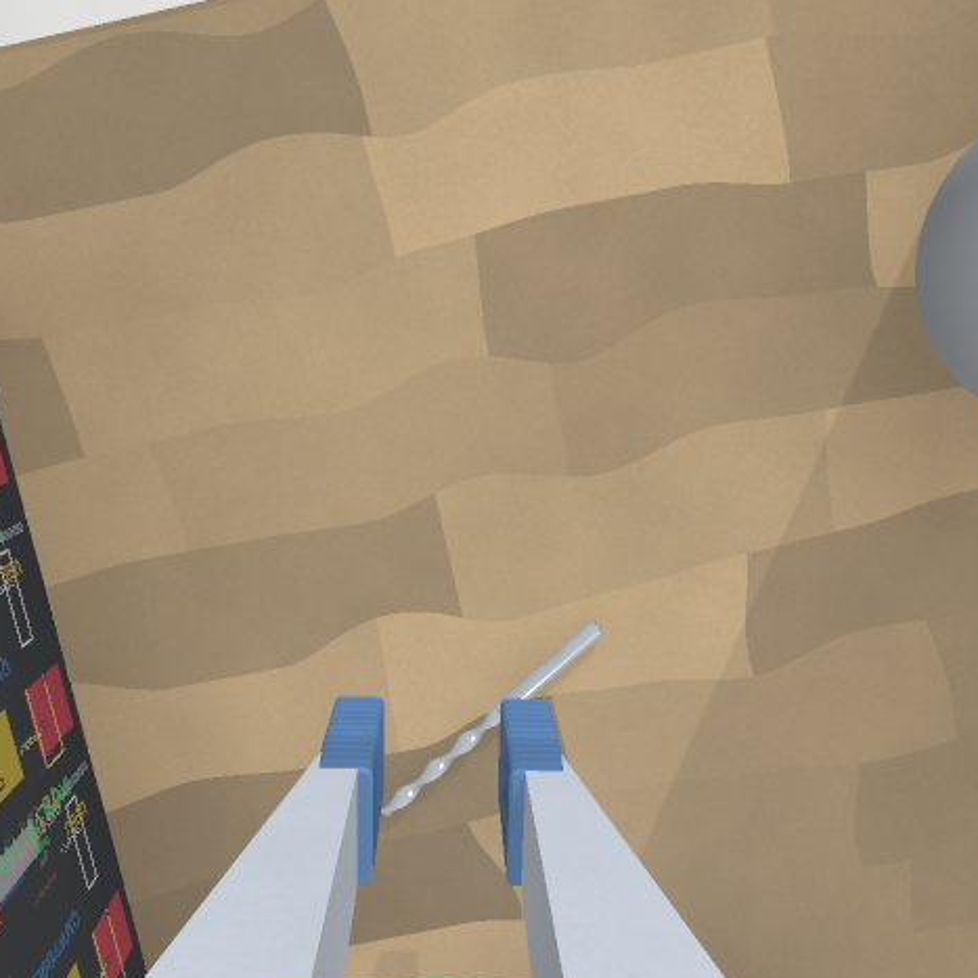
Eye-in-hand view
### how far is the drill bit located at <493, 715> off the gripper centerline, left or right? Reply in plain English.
Should be 1.1 cm to the right.

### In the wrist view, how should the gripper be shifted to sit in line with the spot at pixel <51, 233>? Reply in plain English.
The offset is 7.6 cm to the left and 9.0 cm up.

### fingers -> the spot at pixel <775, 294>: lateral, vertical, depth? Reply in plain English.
Roughly 6.6 cm to the right, 7.8 cm up and 3.8 cm forward.

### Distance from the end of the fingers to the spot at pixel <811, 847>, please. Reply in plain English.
9.9 cm away.

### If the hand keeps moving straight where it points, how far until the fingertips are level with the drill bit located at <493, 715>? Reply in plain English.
The drill bit located at <493, 715> is 3.5 cm ahead.

